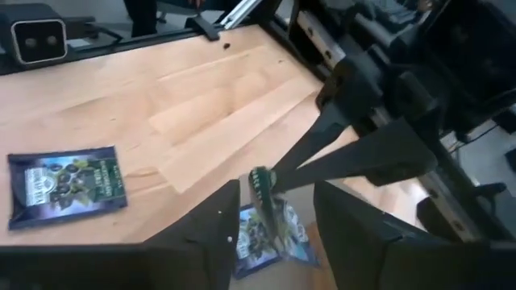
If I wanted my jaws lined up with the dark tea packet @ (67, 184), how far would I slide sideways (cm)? 16.4 cm to the left
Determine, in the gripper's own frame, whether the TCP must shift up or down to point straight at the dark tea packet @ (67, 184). down
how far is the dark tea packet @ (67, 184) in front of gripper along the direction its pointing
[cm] 9.0 cm
